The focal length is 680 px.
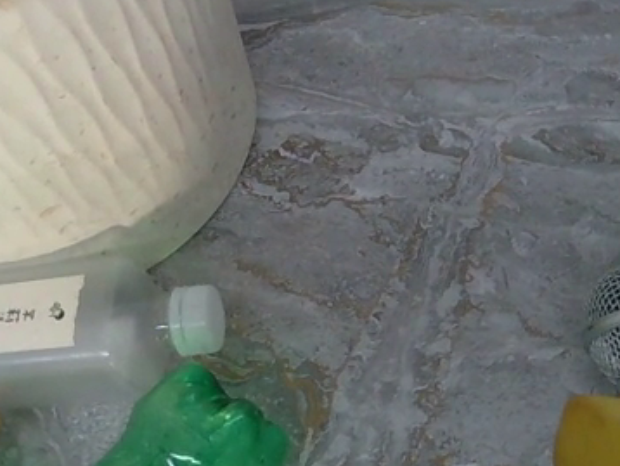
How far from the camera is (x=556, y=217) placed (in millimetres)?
329

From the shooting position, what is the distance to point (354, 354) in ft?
1.031

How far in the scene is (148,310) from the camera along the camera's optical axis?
0.958ft

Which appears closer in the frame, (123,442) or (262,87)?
(123,442)

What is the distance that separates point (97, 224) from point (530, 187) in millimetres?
206

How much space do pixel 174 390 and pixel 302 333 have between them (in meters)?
0.080

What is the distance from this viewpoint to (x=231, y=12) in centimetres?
33.7

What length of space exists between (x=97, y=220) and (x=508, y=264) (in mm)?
187

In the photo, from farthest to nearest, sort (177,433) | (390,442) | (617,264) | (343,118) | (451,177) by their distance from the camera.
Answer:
(343,118) > (451,177) > (617,264) > (390,442) > (177,433)

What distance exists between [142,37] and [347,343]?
0.534ft

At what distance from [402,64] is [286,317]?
0.535ft

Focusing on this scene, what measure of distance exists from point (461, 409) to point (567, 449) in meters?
0.202

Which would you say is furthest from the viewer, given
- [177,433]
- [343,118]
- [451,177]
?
[343,118]

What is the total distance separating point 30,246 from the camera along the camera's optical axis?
11.64 inches

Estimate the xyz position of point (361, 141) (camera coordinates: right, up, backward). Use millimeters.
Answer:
(27, 50, -370)

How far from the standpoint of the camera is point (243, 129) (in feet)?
1.196

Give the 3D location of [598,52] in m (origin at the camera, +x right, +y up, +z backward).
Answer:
(0.150, 0.095, -0.370)

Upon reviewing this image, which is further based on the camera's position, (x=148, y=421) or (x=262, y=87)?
(x=262, y=87)

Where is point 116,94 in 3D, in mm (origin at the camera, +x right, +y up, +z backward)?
(-75, 54, -255)

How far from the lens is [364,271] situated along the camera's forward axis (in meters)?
0.333

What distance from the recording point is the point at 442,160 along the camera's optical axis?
1.166ft

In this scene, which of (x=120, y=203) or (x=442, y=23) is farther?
(x=442, y=23)

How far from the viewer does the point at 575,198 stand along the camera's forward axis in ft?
1.091
